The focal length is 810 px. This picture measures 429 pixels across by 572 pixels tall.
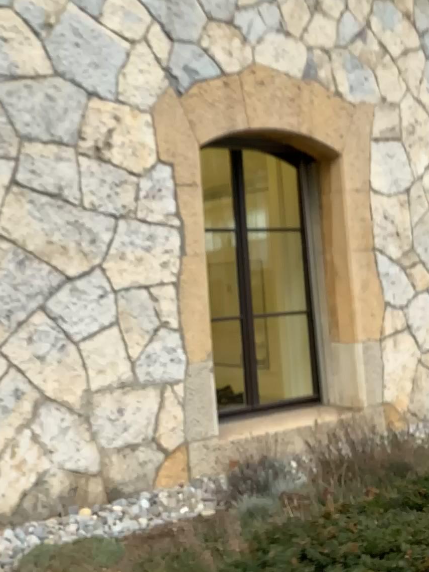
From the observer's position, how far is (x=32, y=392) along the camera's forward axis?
4.28 metres

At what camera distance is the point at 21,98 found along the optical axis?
14.0 feet

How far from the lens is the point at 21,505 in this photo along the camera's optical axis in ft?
13.8

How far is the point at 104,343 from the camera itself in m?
4.59

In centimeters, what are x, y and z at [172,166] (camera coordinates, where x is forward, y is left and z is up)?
(492, 26, 73)

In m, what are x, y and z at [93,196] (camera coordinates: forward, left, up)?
(4.56, 0.69, 0.51)

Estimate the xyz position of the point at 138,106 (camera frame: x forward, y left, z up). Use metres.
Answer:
(4.78, 0.46, 1.08)

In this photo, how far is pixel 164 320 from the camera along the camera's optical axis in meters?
4.86

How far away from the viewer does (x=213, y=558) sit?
157 cm

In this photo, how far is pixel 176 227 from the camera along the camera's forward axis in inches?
193

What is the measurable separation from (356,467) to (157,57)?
2.63m

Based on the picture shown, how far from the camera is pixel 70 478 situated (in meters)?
4.38

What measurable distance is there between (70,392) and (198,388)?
88 centimetres

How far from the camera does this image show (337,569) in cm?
147
